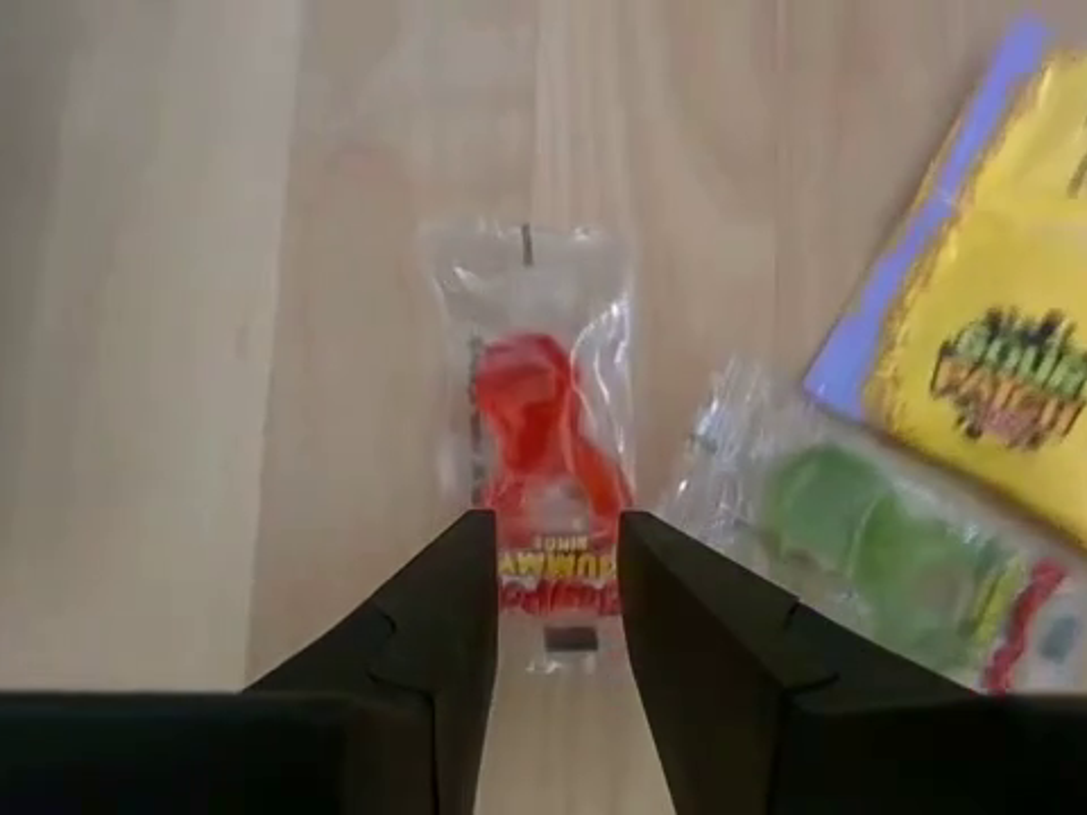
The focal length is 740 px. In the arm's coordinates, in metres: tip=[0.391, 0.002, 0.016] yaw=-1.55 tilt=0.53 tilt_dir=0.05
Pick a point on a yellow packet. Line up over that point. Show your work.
Yellow packet: pixel (1054, 363)
Where the gripper would land: (566, 543)
Gap right in the image ≈ 0.082 m
Gap up in the image ≈ 0.028 m
Image right, in the arm's axes = (cos(yaw), sin(yaw)) = (cos(-1.55), sin(-1.55)) = (0.021, -1.000)
Image up, in the arm's axes = (-sin(yaw), cos(yaw)) = (1.000, 0.021)
Move = gap right × image right + gap up × image up = 0.082 × (0.021, -1.000) + 0.028 × (1.000, 0.021) = (0.030, -0.081) m
Goal = tip + move = (0.391, 0.002) + (0.030, -0.081) = (0.421, -0.079) m
Distance to move = √(0.030² + (-0.081)²) = 0.086 m
Lined up before the move (within 0.02 m)? 0.086 ≥ 0.02, so no
